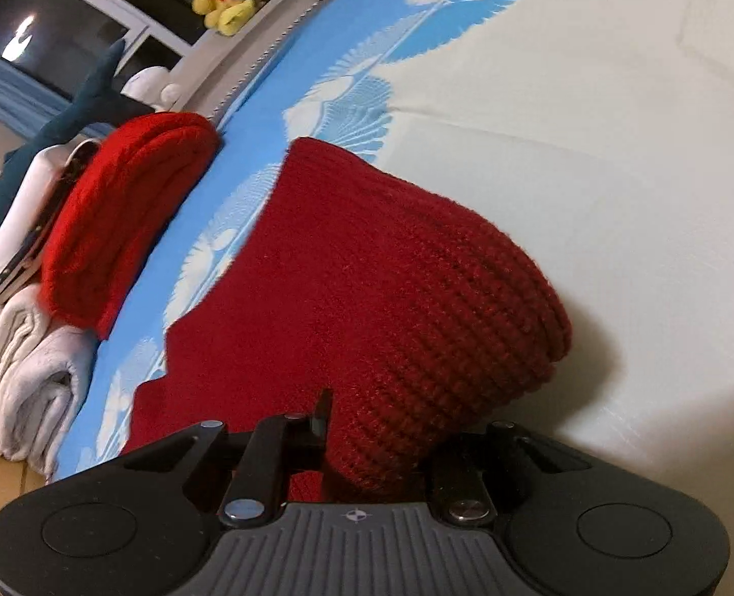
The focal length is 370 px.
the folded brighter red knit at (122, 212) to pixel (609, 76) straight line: 89.5 cm.
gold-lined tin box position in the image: Not in the image.
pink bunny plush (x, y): Not visible.
